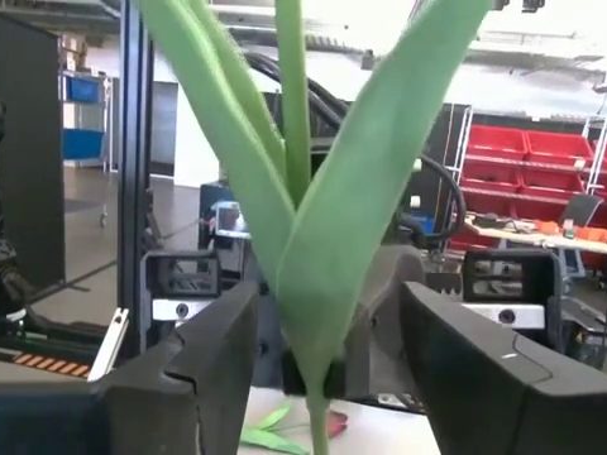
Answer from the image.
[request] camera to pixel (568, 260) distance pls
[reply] 3.5 m.
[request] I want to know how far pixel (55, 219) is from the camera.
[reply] 2.7 m.
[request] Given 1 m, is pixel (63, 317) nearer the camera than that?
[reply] No.
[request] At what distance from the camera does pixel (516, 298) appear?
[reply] 0.2 m.
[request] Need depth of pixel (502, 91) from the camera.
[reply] 4.3 m.
